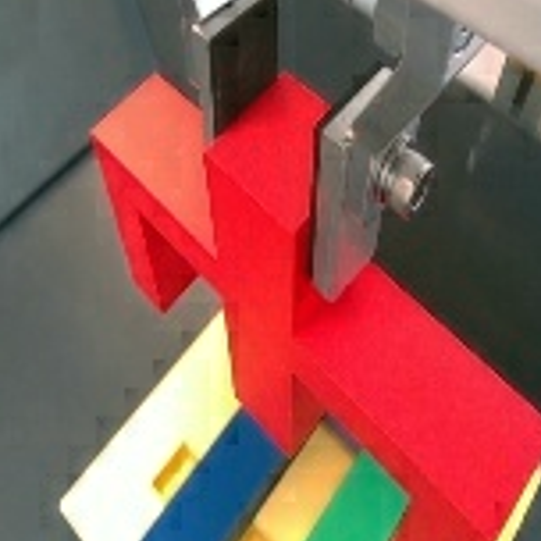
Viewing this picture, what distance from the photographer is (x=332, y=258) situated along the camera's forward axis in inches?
5.39

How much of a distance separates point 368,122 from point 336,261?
3.0 centimetres

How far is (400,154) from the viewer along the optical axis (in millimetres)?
122

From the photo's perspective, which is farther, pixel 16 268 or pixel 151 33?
pixel 151 33

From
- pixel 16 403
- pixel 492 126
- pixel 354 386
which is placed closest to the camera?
pixel 354 386

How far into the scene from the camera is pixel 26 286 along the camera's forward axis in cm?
48.5

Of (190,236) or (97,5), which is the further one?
(97,5)

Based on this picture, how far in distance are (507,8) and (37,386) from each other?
44.1 centimetres

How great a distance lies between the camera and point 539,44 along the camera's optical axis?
6.9 centimetres

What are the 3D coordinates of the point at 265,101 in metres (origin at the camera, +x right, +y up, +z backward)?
(-0.002, 0.035, -0.155)

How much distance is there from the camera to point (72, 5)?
1.819 feet

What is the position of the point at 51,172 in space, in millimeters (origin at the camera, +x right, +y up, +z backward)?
(-211, 71, -537)

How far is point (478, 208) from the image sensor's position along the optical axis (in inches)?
15.44

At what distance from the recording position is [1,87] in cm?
51.6

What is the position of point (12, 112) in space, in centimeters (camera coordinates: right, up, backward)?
(-24.1, 11.1, -52.0)

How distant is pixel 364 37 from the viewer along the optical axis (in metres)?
0.413

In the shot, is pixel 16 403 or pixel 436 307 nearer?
pixel 16 403

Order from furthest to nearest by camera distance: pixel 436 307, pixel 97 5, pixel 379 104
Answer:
pixel 97 5, pixel 436 307, pixel 379 104

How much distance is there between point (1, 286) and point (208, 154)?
40.3 cm

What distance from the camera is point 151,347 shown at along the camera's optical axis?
0.463 metres

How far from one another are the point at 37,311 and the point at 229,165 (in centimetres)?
38.2

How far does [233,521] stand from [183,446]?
7.0 centimetres

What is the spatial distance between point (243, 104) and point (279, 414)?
8.8 cm
